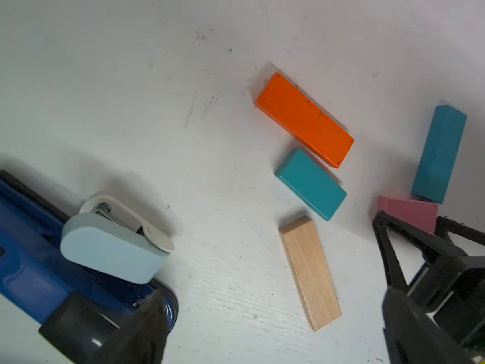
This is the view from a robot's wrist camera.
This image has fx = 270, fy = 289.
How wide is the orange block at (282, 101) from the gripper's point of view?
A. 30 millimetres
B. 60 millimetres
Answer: A.
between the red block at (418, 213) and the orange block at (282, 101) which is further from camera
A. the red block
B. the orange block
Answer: A.
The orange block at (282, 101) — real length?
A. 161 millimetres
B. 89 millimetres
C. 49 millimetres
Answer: B.
